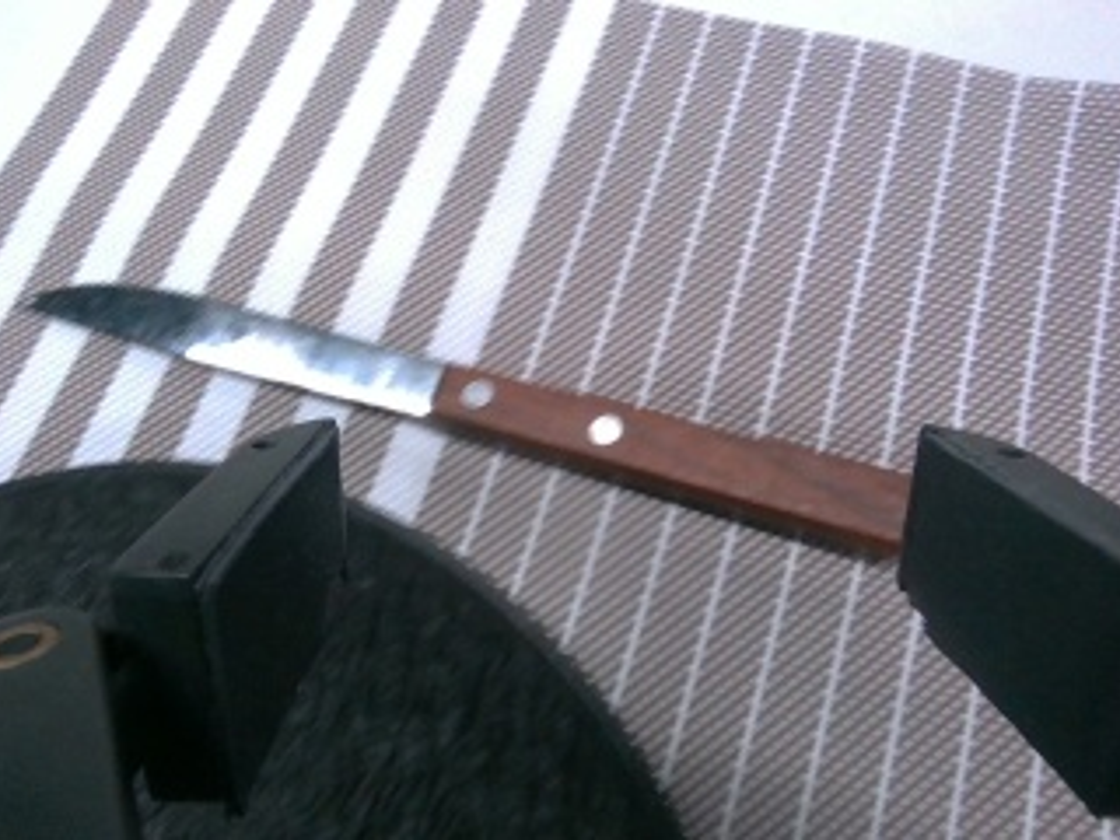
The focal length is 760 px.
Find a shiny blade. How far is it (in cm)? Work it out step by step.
Position in the image: (257, 344)
Edges: (229, 368), (244, 310)
Apparent size = √((244 − 229)² + (368 − 310)²) = 60 px
Actual size ≈ 1.4 cm
Depth = focal length × actual size ÷ apparent size = 760 × 1.4 ÷ 60 = 17.7 cm
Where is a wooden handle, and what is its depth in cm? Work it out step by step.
Position in the image: (824, 498)
Edges: (660, 496), (680, 422)
Apparent size = √((680 − 660)² + (496 − 422)²) = 77 px
Actual size ≈ 1.6 cm
Depth = focal length × actual size ÷ apparent size = 760 × 1.6 ÷ 77 = 15.8 cm
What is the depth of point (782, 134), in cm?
18.4
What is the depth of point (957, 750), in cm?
14.1
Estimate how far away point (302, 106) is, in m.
0.194
